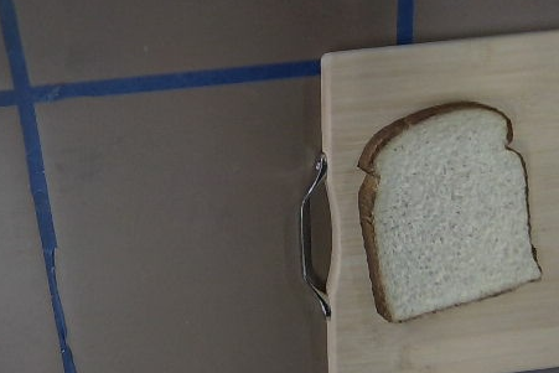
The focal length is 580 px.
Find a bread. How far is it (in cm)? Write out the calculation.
Position in the image: (444, 190)
Edges: (360, 223), (526, 194)
Apparent span = √((526 − 360)² + (223 − 194)²) = 169 px
Actual span ≈ 11.0 cm
Depth = focal length × actual span / apparent span = 580 × 11.0 / 169 = 37.8 cm
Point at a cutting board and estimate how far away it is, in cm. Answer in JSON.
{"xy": [532, 326], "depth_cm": 40.9}
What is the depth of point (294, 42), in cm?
35.2
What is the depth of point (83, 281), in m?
0.39
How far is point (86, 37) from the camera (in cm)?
34.4
